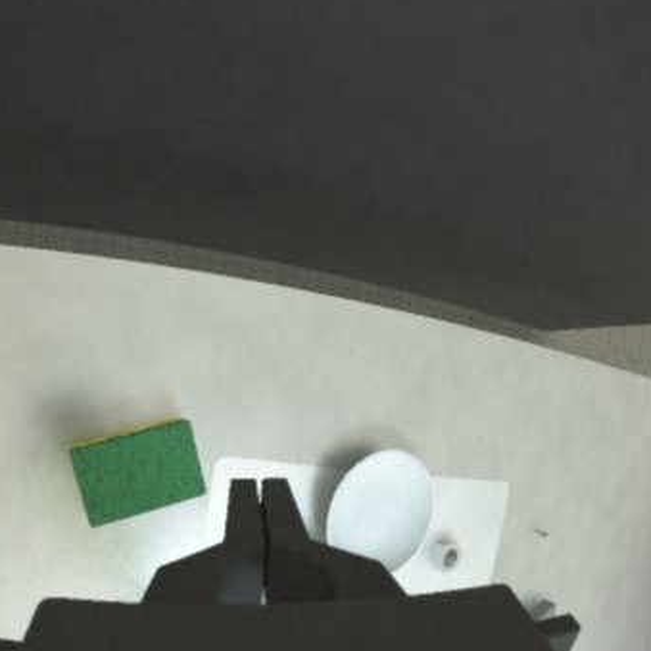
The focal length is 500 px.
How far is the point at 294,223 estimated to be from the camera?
89.0 cm

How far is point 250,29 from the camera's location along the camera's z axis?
38.6 centimetres

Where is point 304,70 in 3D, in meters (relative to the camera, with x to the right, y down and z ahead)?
(-0.012, -0.248, 0.446)

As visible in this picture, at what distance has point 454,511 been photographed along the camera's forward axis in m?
0.51

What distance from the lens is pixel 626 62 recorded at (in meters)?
0.36

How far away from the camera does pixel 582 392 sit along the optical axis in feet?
2.17

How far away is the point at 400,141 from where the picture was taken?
22.55 inches

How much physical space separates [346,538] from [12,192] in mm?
758

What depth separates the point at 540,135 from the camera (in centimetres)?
51.2

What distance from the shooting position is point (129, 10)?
34.8 cm

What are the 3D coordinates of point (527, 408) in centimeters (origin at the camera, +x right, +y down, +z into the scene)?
(25.3, 9.5, 58.8)

